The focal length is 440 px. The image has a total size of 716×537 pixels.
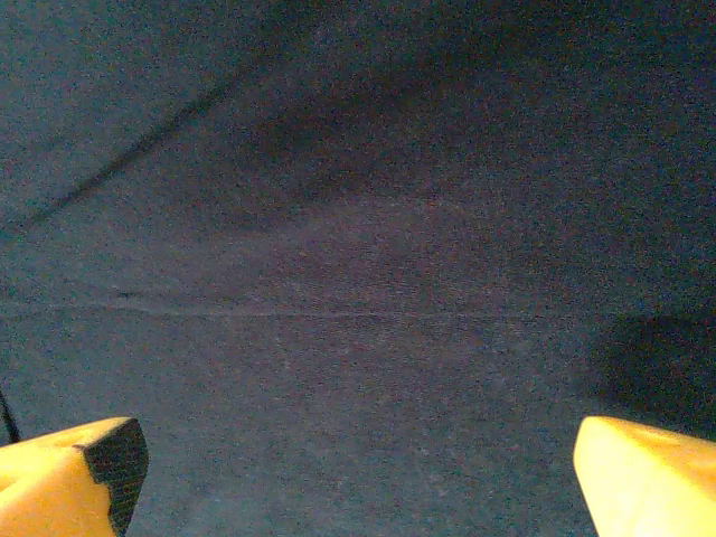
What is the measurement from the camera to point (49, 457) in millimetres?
73

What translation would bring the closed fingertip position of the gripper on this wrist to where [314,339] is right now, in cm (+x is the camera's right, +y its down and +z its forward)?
(-1.4, -1.5, 4.0)

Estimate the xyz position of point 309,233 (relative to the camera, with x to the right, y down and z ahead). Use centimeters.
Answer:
(-1.3, -1.1, 12.2)

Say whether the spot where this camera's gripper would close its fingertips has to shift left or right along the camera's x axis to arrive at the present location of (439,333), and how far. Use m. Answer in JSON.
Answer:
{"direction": "right", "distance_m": 0.020}

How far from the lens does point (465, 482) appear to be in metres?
0.13

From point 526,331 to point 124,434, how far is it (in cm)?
9.0

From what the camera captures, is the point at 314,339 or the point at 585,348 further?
the point at 314,339

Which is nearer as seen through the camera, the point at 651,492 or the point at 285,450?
the point at 651,492

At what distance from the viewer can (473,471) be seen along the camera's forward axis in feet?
0.41

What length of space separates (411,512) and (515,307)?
8.0cm

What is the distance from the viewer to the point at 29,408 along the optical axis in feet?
0.78

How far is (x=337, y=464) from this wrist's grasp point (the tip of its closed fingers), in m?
0.06

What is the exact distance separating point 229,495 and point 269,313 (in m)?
0.09

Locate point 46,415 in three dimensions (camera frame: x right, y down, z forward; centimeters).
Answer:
(-16.6, 7.6, 23.2)

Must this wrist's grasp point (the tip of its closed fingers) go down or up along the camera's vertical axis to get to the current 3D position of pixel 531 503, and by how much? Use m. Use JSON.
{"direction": "down", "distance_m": 0.028}

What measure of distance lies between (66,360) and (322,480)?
0.14m

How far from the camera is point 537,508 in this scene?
4.69 inches

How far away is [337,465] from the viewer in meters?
0.15

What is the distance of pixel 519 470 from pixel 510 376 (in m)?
0.03

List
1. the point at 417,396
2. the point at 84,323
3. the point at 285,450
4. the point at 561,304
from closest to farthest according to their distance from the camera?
the point at 561,304, the point at 417,396, the point at 285,450, the point at 84,323

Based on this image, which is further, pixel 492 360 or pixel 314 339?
pixel 314 339

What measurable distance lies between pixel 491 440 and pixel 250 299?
0.08 meters

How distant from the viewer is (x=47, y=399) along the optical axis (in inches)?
8.87

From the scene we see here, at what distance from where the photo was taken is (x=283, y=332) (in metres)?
0.14

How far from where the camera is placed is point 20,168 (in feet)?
0.55

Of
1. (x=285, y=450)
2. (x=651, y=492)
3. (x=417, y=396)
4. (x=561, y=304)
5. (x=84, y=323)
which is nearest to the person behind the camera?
(x=651, y=492)

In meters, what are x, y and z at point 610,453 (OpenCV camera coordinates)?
(0.047, 0.034, 0.082)
